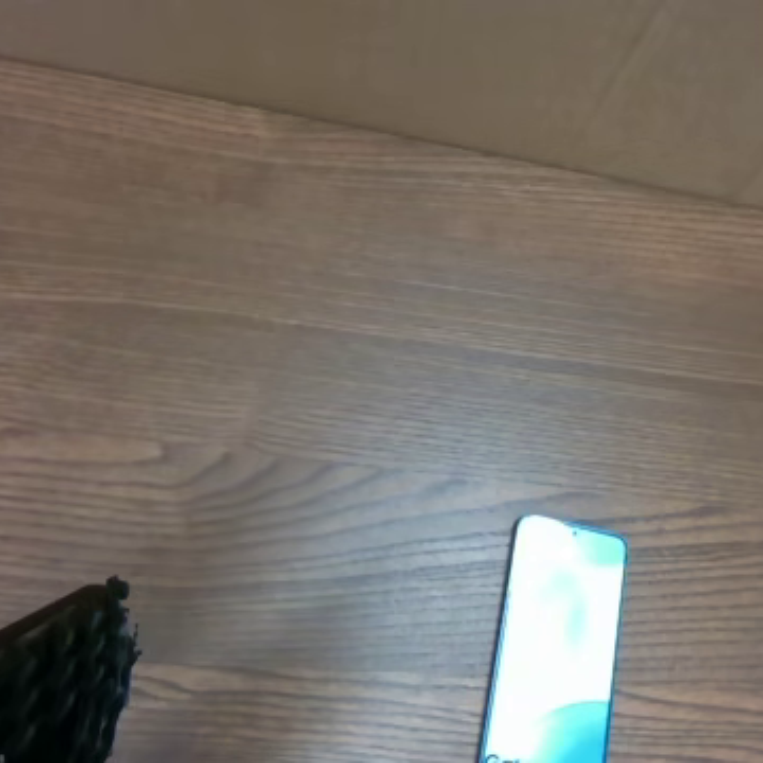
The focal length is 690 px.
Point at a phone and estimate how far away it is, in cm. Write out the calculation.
Position in the image: (549, 711)
Endpoints: (498, 637), (613, 655)
Apparent size = sqrt((613 - 498)^2 + (655 - 637)^2) = 116 px
True size ≈ 7.4 cm
Distance from the camera = focal length * true size / apparent size = 690 * 7.4 / 116 = 44.0 cm
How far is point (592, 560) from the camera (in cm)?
44.0
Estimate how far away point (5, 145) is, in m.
0.451
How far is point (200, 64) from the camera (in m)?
0.465
